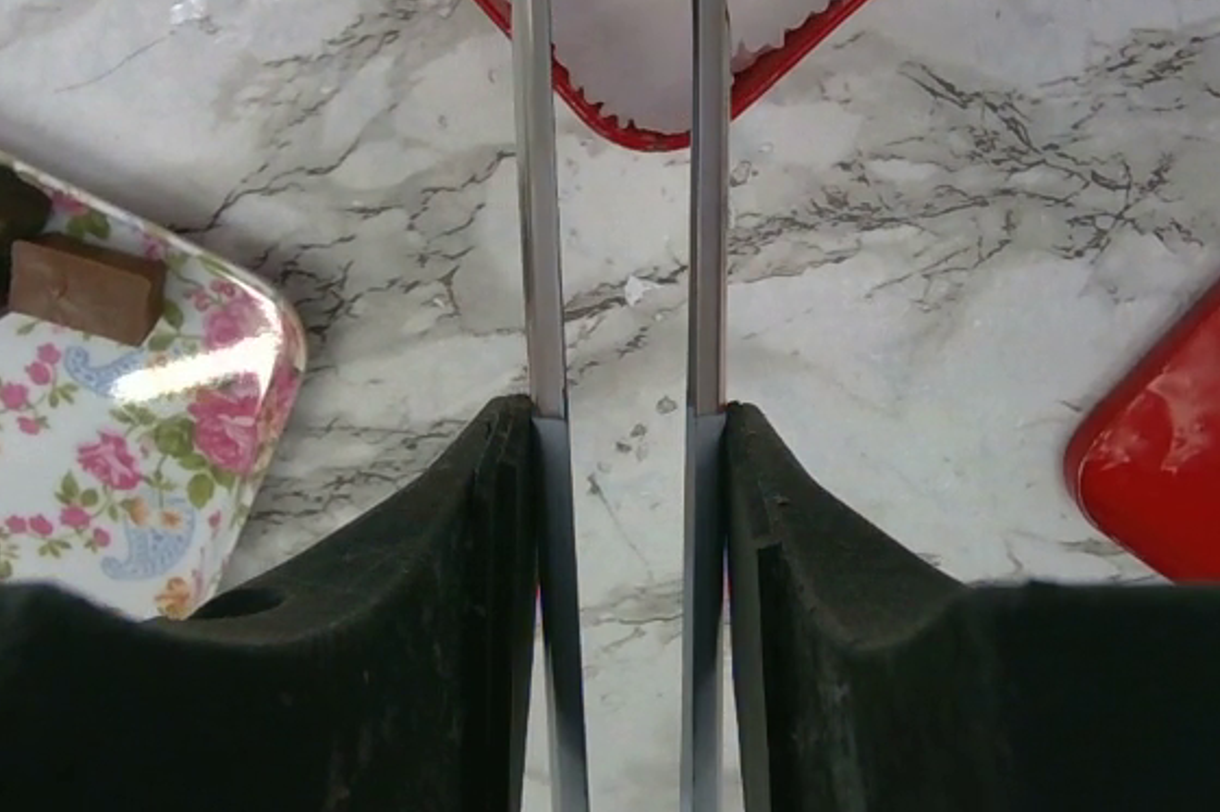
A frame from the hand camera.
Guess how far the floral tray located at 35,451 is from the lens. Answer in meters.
0.284
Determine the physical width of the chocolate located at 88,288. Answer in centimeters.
2.3
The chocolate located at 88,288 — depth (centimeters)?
24.9
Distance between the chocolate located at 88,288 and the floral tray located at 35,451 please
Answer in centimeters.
7.1
